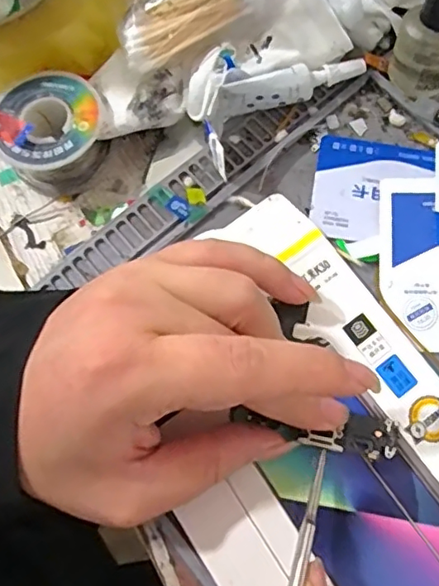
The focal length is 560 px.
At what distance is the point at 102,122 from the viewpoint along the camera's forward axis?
27.2 centimetres

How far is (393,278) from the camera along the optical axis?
0.836 ft

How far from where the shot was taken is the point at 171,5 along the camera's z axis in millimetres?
269

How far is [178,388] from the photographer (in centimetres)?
18.2

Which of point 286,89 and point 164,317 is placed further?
point 286,89

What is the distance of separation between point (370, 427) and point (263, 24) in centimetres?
20.8

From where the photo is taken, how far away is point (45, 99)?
0.915 feet

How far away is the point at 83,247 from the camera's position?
0.281 metres

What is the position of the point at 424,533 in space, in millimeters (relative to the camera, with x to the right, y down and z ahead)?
(81, 93, 224)

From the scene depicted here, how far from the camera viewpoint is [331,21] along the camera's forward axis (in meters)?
0.269

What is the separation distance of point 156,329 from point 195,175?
11.9 centimetres

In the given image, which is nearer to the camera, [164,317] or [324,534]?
[164,317]

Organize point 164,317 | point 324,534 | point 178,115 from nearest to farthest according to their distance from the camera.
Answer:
point 164,317, point 324,534, point 178,115

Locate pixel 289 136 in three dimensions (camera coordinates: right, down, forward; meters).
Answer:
(0.037, -0.081, 0.281)

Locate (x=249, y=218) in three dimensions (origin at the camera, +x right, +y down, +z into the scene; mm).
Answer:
(15, -37, 270)

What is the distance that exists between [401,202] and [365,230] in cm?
2.2

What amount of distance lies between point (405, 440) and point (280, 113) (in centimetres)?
17.0

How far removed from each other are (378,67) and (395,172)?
0.064 meters

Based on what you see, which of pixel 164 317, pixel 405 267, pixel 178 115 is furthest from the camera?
pixel 178 115

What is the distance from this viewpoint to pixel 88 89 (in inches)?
10.82

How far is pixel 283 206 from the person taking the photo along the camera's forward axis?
268mm

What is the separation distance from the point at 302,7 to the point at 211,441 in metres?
0.215

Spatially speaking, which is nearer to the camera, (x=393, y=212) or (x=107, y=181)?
(x=393, y=212)
